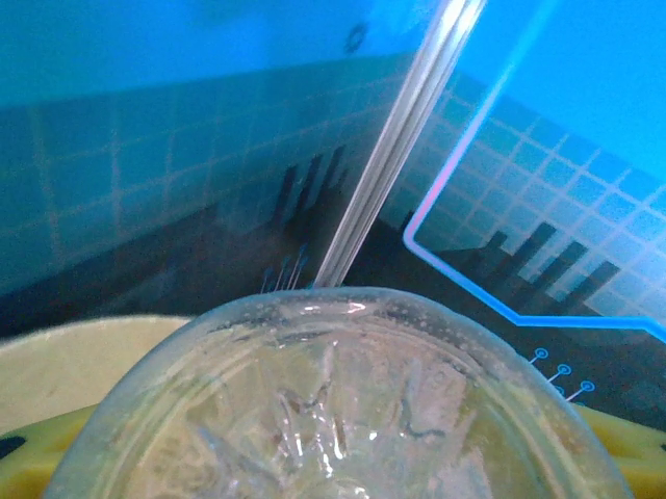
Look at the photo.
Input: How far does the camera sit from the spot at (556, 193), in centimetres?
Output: About 49.6cm.
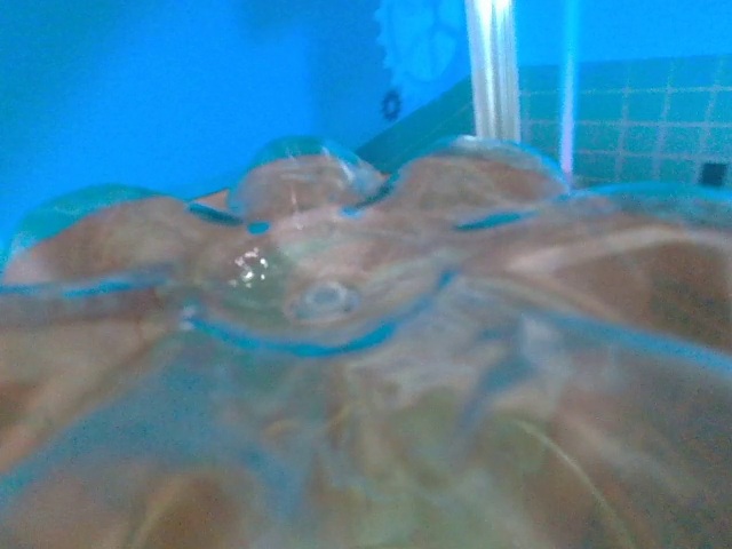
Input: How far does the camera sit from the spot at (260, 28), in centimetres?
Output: About 30.4cm.
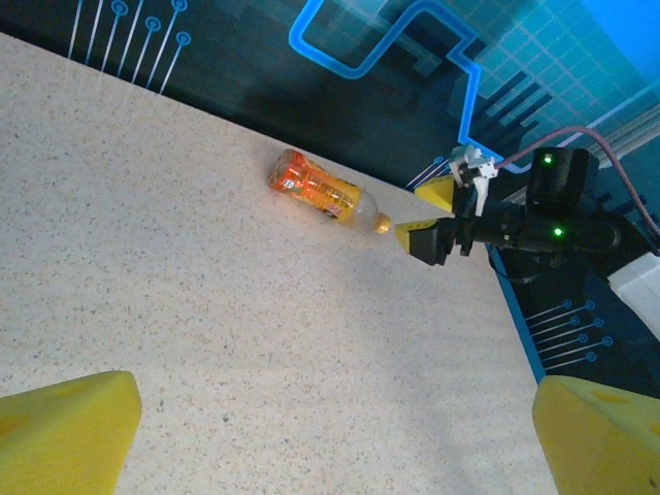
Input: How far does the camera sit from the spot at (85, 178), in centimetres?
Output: About 42.5cm.
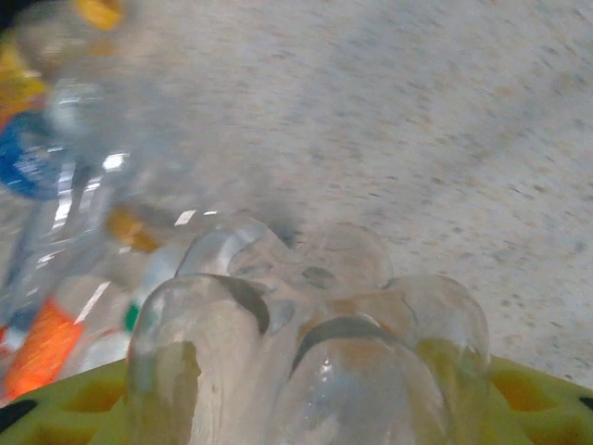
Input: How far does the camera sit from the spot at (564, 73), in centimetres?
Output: About 14.5cm.
